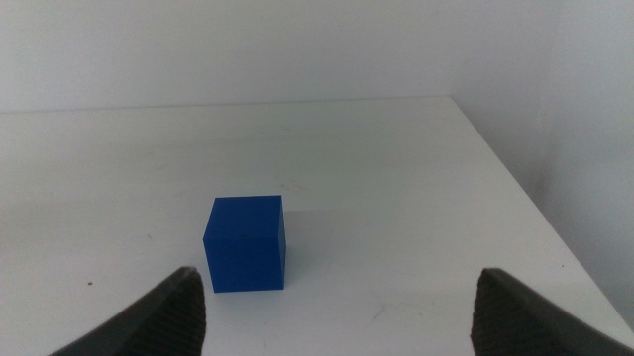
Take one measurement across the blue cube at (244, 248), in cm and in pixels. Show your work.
Actual span ≈ 6.8 cm
Edges: (242, 197), (247, 291)
Span in pixels = √((247 − 242)² + (291 − 197)²) = 94 px
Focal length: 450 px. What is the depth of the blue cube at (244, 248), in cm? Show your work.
Depth = focal length × actual span / span in pixels = 450 × 6.8 / 94 = 32.6 cm
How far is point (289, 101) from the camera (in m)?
0.63
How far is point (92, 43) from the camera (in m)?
0.59
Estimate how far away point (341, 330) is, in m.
0.29
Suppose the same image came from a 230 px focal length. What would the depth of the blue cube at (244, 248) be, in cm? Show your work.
Depth = focal length × actual span / span in pixels = 230 × 6.8 / 94 = 16.6 cm
